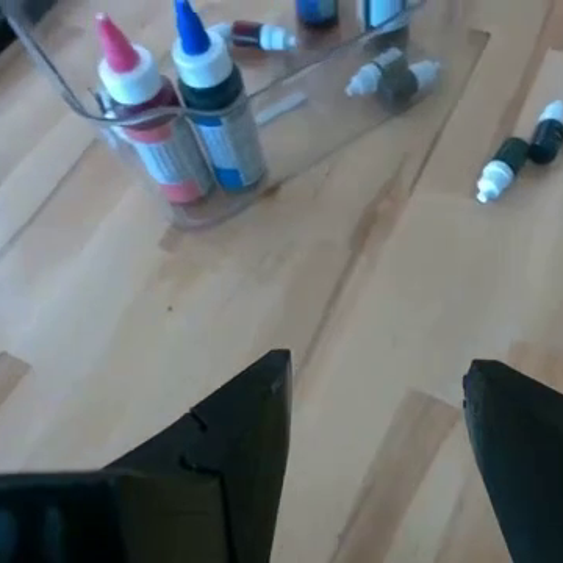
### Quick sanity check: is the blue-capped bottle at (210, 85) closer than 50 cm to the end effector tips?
yes

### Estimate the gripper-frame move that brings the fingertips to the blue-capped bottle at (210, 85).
7.7 cm left, 6.4 cm up and 18.4 cm forward

